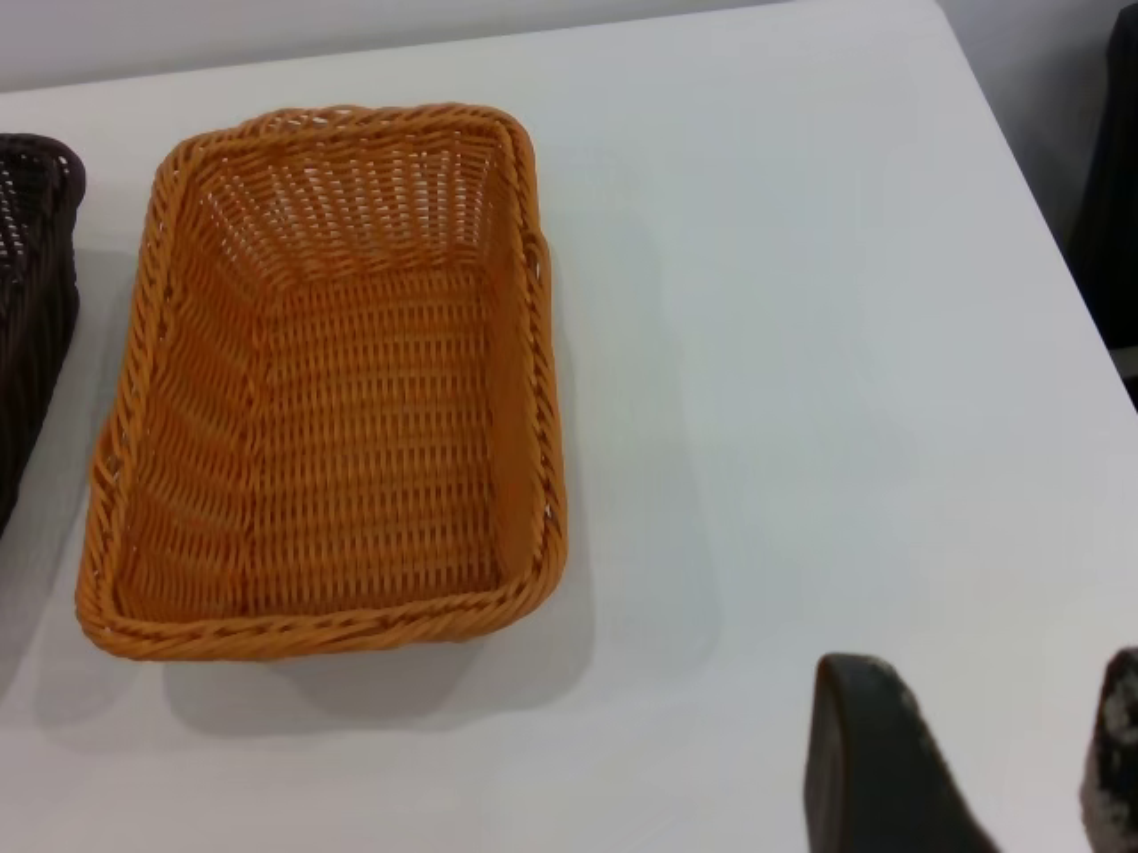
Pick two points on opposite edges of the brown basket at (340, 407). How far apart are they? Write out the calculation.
Real size ~ 19.3 cm
Edges: (117, 394), (554, 367)
Size in the image = sqrt((554 - 117)**2 + (394 - 367)**2) = 438 px
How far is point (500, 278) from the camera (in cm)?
56.9
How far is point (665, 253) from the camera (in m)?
0.615
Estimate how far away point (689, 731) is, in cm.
46.6
